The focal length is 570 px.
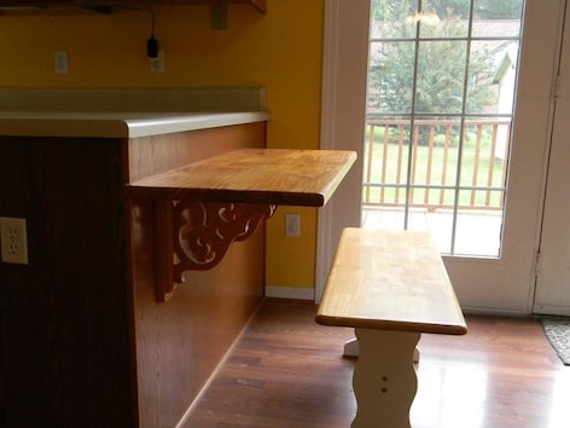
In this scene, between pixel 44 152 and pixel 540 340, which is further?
pixel 540 340

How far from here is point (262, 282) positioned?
2.77 meters

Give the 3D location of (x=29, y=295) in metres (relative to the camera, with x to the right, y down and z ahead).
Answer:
(-0.62, 0.20, 1.35)

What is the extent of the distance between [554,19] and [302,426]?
6.41 feet

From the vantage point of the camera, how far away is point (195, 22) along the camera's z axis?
2627 mm

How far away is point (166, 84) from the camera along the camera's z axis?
8.82ft

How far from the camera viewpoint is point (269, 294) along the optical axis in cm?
281

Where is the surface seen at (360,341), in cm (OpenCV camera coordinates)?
(20, 34, 150)

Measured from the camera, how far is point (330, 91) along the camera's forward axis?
2.60m

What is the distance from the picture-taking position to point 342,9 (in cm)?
254

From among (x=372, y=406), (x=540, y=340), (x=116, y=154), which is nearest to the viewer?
(x=116, y=154)

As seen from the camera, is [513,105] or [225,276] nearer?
[225,276]

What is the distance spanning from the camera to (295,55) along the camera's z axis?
8.51 feet

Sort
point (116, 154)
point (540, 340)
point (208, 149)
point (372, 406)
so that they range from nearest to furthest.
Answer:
point (116, 154) < point (372, 406) < point (208, 149) < point (540, 340)

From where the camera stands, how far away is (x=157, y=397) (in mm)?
1480

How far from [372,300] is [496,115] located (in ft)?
4.73

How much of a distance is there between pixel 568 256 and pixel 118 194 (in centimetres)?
216

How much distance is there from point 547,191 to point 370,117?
85cm

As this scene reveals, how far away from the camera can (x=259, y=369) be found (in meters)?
2.05

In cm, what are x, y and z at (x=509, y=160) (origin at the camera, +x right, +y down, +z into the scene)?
(100, -24, 259)

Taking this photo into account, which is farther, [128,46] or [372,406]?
[128,46]

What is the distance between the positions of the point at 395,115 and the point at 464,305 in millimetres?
956

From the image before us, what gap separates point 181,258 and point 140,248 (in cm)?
15
